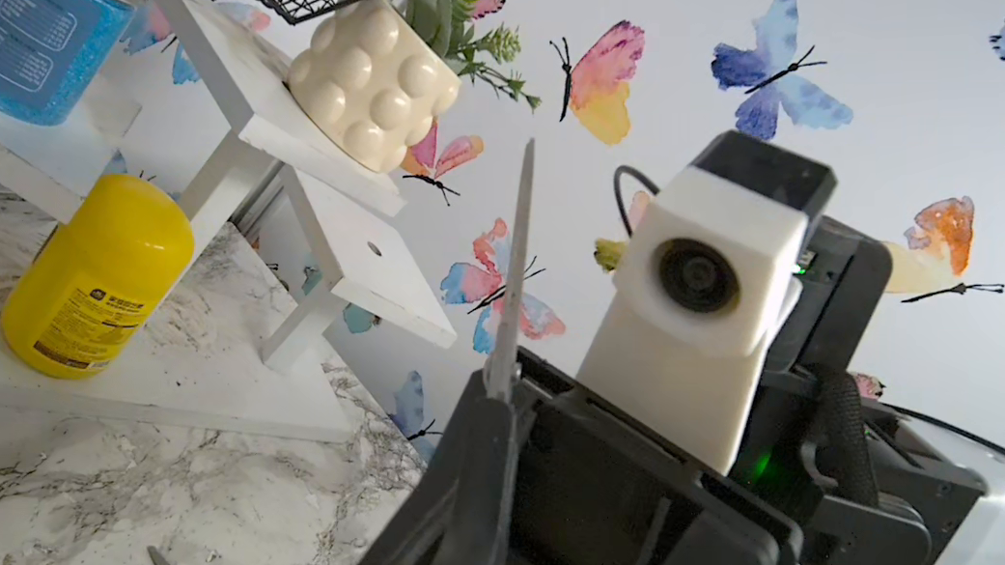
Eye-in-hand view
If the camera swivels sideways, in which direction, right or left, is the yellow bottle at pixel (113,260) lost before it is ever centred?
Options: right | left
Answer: right
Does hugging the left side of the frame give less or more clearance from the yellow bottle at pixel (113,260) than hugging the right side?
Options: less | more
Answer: less
